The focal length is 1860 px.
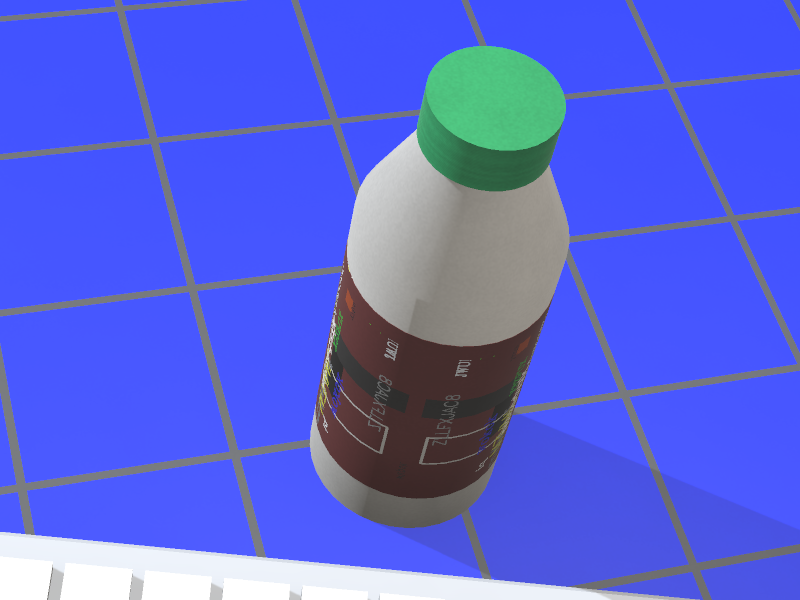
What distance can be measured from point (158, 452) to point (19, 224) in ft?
0.279

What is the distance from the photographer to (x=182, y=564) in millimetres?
453

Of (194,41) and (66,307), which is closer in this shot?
(66,307)

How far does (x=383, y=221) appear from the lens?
0.411 m

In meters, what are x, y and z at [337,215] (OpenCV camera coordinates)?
(-0.018, -0.025, 0.545)

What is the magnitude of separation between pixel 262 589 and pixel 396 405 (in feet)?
0.182

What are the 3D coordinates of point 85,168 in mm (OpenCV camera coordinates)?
(-92, -38, 542)

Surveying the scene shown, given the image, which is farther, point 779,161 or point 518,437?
point 779,161

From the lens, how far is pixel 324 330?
519 millimetres

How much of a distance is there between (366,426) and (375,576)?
0.038 m

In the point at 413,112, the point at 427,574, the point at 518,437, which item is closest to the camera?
the point at 427,574

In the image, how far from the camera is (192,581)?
44.7 cm

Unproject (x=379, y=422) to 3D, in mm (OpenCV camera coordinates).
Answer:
(-5, 30, 451)

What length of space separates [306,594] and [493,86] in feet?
0.446

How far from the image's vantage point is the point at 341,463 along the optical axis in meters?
0.474

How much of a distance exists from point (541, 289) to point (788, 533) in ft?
0.425

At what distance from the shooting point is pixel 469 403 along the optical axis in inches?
17.36

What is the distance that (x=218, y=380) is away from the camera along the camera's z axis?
504mm

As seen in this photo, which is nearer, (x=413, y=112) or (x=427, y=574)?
(x=427, y=574)

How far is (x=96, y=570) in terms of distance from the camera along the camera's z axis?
446mm

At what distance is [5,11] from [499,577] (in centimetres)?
23.8

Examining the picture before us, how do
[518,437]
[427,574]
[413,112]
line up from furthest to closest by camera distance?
[413,112], [518,437], [427,574]

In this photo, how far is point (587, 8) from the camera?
2.015ft
